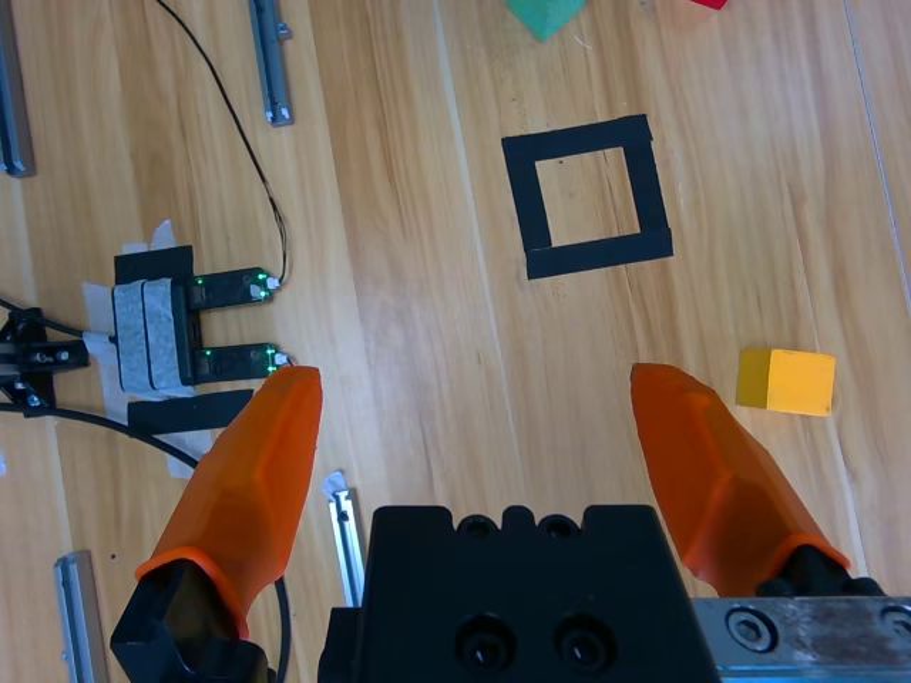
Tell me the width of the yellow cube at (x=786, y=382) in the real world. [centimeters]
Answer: roughly 4cm
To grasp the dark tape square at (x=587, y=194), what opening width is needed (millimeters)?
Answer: roughly 100mm
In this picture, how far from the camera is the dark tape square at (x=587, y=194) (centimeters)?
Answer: roughly 39cm
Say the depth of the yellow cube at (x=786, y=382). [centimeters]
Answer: roughly 34cm
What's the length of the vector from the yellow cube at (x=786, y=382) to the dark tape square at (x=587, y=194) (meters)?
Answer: roughly 0.18m
